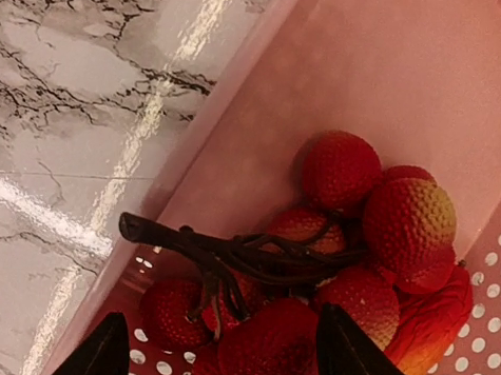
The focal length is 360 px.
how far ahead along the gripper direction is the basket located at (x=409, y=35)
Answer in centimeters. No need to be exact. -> 11 centimeters.
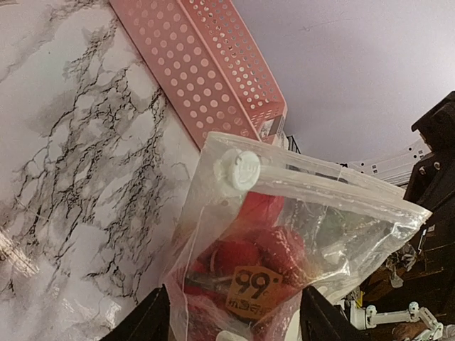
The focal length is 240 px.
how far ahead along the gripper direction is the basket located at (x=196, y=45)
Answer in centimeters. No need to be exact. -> 19 centimeters.
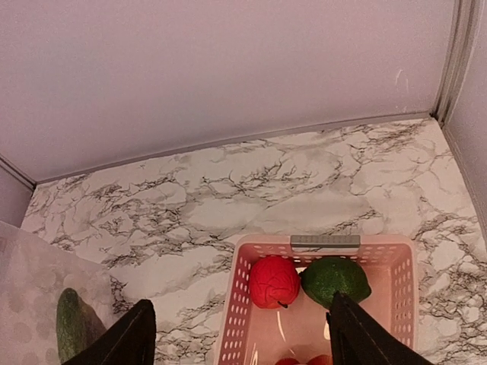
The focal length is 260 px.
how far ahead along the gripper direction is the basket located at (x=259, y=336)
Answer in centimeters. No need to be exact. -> 12 centimeters.
